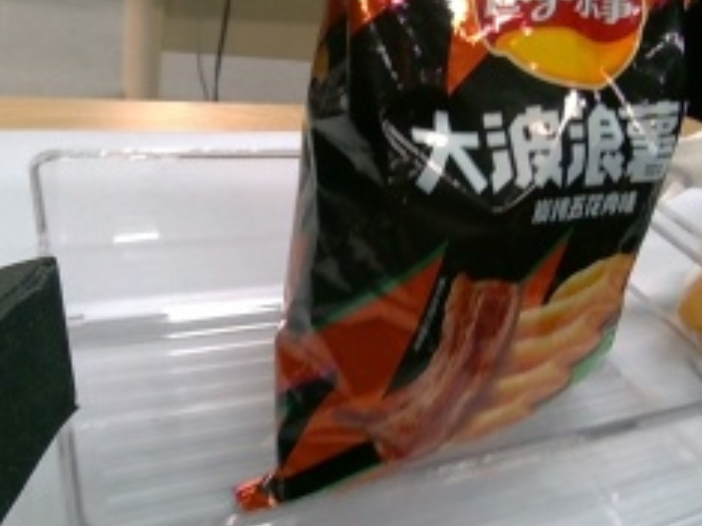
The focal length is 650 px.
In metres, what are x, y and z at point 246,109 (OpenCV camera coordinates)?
(-0.085, -0.123, 0.519)

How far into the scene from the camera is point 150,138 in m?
0.413

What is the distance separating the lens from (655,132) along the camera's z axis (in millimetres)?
199

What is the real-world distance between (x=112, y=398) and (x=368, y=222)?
0.135m

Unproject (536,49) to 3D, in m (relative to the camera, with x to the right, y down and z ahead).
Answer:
(0.052, -0.060, 0.186)

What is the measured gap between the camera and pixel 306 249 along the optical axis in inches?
7.53

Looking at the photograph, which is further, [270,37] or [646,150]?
[270,37]

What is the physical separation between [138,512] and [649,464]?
205mm

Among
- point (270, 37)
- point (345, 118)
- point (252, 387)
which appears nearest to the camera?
point (345, 118)

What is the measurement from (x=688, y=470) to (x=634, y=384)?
0.052 metres

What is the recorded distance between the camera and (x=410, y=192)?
17.1 centimetres

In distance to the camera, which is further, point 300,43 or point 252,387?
point 300,43

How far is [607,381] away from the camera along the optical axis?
1.042 ft

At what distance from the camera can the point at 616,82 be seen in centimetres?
19.5

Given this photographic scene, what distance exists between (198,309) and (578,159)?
0.596 ft

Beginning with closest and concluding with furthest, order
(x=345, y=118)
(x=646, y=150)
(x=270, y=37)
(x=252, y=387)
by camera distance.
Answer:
1. (x=345, y=118)
2. (x=646, y=150)
3. (x=252, y=387)
4. (x=270, y=37)

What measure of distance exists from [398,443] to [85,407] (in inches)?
4.75

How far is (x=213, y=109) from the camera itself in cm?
50.5

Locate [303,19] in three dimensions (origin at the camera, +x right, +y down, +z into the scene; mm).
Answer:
(-120, -599, 1597)

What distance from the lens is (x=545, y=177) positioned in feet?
0.597

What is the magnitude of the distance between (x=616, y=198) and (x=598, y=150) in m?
0.017

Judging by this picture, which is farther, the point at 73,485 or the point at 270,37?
the point at 270,37

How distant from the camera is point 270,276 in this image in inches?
12.82
